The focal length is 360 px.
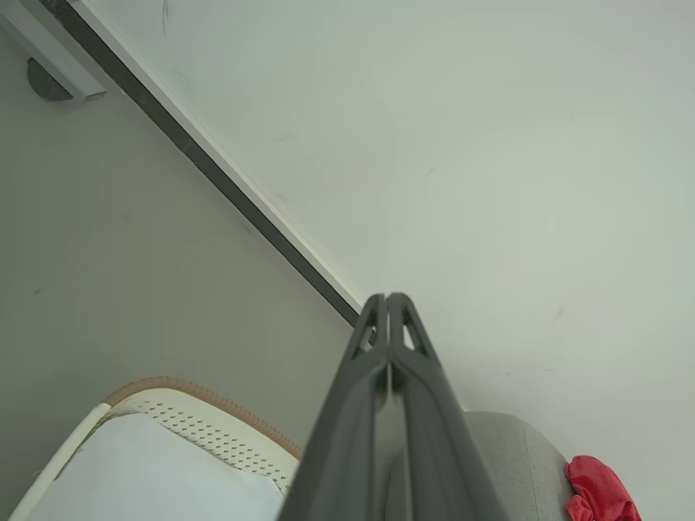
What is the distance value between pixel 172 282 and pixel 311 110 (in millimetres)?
338

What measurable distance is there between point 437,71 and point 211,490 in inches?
23.74

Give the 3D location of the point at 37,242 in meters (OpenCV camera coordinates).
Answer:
(-0.368, -0.021, 0.435)

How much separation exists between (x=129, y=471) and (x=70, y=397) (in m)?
0.124

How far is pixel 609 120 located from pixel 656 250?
0.264 metres

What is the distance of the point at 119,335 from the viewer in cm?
46.7

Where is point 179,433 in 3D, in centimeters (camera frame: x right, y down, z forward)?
(-17.5, 18.0, 38.2)

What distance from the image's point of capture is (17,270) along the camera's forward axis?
41.2 cm

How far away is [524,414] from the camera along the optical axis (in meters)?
0.927

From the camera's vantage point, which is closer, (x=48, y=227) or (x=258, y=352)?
(x=48, y=227)

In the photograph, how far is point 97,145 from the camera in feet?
1.745

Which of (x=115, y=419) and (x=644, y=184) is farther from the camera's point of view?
(x=644, y=184)

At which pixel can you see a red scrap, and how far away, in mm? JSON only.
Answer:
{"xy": [600, 493], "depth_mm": 495}

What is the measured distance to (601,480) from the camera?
1.649 feet

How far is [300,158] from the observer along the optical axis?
61.6cm

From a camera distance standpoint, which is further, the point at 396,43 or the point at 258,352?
the point at 258,352

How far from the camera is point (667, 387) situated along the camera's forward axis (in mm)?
749

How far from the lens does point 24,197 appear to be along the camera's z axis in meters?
0.440
